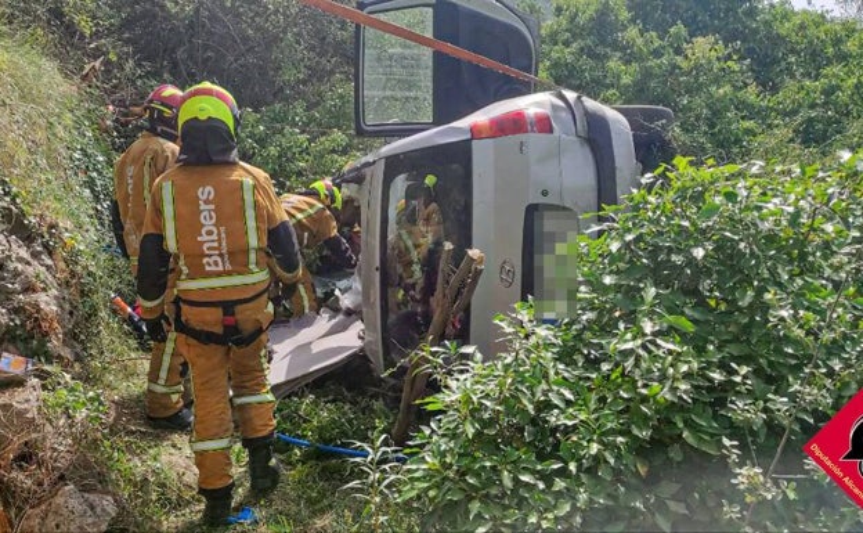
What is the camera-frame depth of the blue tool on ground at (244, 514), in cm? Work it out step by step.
Opposite edges: (228, 518), (257, 517)
Physical size across the line of sight ≈ 13.1 cm
Size in the image = sqrt((257 - 228)^2 + (518 - 517)^2) = 29 px
Focal length ≈ 760 px
Depth = focal length * physical size / size in the image = 760 * 13.1 / 29 = 343.3 cm
